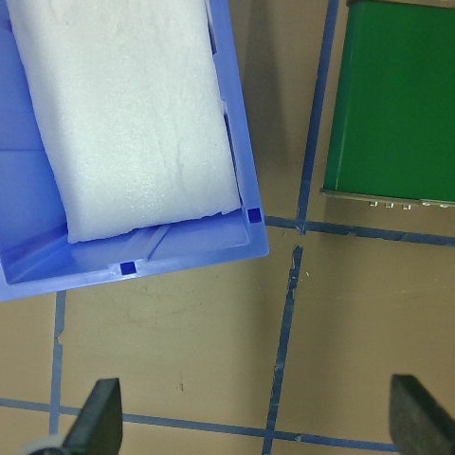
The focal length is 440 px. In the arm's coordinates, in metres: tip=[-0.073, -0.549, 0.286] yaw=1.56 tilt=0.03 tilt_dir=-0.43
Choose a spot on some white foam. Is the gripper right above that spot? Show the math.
White foam: at (121, 73)
Spot straight below the gripper: (235, 245)
Gap right in the picture ≈ -0.100 m
Gap up in the picture ≈ 0.164 m
Picture right, in the arm's axes = (cos(yaw), sin(yaw)) = (cos(1.56), sin(1.56)) = (0.011, 1.000)
Picture up, in the arm's axes = (-sin(yaw), cos(yaw)) = (-1.000, 0.011)
Move = gap right × picture right + gap up × picture up = -0.100 × (0.011, 1.000) + 0.164 × (-1.000, 0.011) = (-0.165, -0.098) m
Target = tip + move = (-0.073, -0.549) + (-0.165, -0.098) = (-0.238, -0.647) m
Length of the move = √((-0.165)² + (-0.098)²) = 0.192 m
Lined up (within 0.02 m)? 0.192 ≥ 0.02, so no
